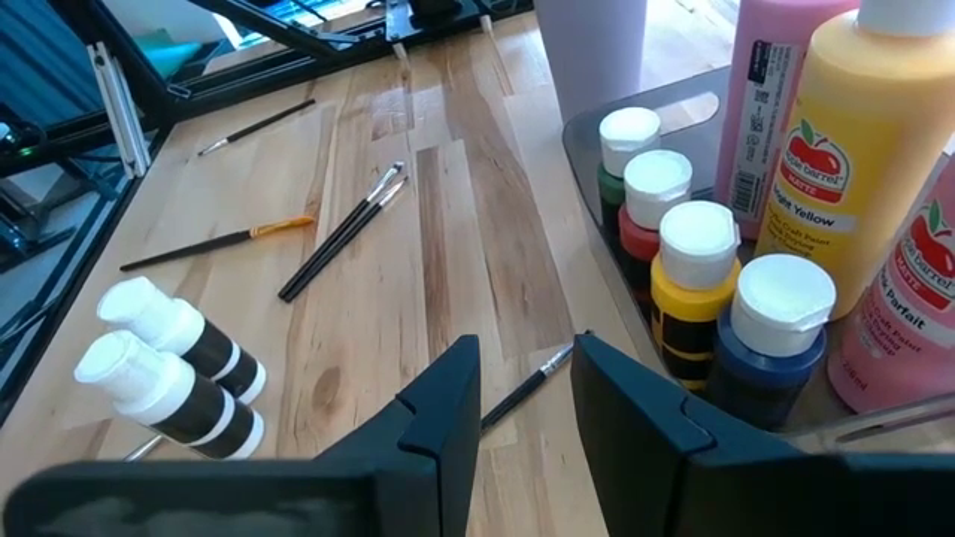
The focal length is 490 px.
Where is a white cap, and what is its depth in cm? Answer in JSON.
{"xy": [631, 124], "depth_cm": 21.9}
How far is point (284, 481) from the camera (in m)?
0.034
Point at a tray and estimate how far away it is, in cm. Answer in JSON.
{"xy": [916, 419], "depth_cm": 15.4}
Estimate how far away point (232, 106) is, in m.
0.598
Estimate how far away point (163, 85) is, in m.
0.576
